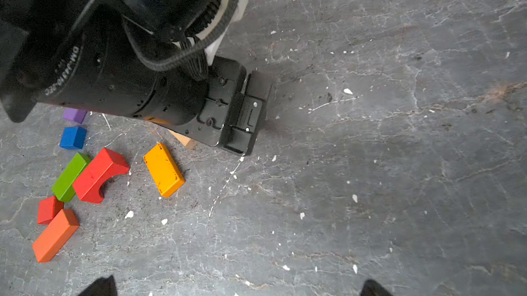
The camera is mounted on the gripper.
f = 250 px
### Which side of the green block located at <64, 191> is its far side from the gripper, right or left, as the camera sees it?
left

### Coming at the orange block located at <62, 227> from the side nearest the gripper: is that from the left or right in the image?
right

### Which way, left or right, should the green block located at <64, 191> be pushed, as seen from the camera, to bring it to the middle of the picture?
right

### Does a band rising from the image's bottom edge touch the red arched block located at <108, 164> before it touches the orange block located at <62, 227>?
no

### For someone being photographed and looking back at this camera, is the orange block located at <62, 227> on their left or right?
right

